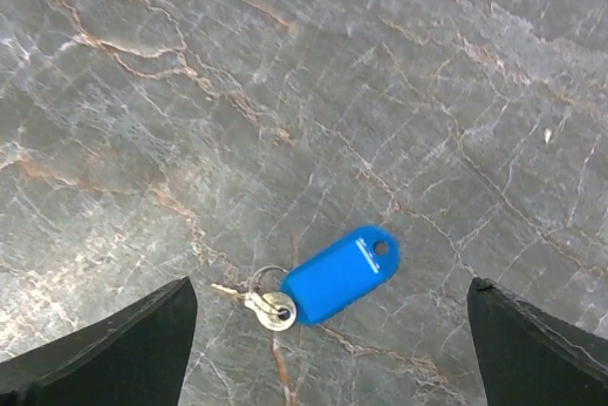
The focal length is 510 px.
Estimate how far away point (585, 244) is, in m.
0.205
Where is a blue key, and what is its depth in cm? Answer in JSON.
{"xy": [340, 275], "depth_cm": 18.6}
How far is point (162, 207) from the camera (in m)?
0.188
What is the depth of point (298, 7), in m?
0.203
